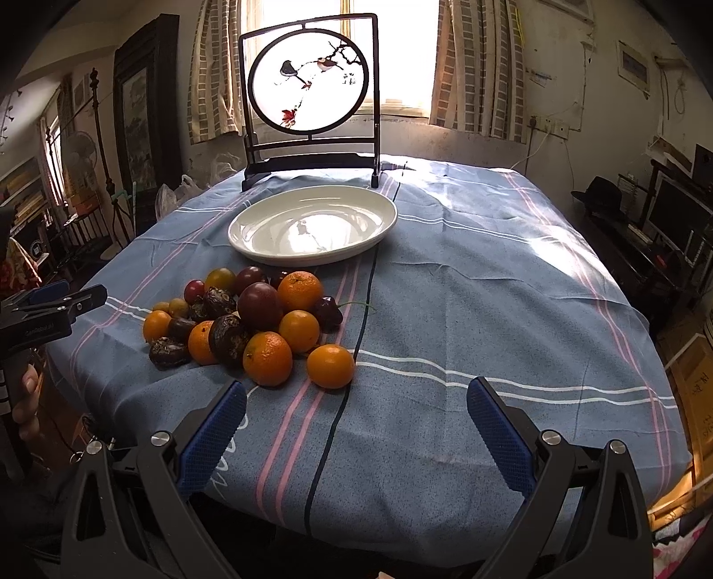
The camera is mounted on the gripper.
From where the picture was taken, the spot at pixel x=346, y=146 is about 120.8cm away.
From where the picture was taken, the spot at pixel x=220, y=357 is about 20.0cm away.
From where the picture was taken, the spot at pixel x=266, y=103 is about 53.4cm away.
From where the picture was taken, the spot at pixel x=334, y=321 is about 25.2cm away.
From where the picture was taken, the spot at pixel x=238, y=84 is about 99.5cm away.
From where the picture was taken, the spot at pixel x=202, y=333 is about 21.5cm away.
